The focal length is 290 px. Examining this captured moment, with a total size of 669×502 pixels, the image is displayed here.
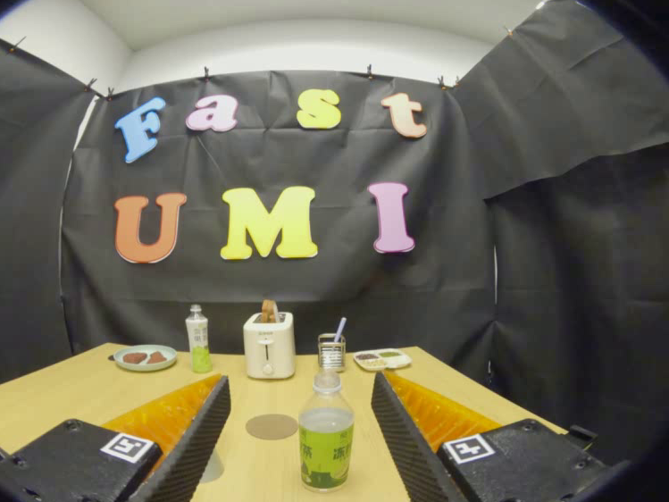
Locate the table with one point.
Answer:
(66, 390)

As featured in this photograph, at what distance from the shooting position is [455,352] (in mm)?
1001

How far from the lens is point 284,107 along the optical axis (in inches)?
42.43

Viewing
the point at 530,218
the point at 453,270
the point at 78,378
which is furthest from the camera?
the point at 453,270

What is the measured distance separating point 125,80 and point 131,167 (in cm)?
81.8

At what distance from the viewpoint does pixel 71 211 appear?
0.833 m

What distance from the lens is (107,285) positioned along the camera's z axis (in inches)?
33.82

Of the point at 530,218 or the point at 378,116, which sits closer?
the point at 530,218

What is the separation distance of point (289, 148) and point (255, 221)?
0.361 m

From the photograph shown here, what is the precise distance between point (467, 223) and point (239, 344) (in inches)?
40.01

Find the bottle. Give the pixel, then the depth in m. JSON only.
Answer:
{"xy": [326, 435], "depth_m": 0.229}

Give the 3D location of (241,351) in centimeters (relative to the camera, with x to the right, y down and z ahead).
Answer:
(-32.3, 40.8, 92.3)

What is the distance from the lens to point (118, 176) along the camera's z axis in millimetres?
936

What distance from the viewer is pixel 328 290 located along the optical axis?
3.283 ft

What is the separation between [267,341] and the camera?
657 mm

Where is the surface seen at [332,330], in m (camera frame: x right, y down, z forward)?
(-0.003, 0.324, 0.987)

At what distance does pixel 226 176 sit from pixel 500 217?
3.582ft

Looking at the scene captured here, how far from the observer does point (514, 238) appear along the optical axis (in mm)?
946
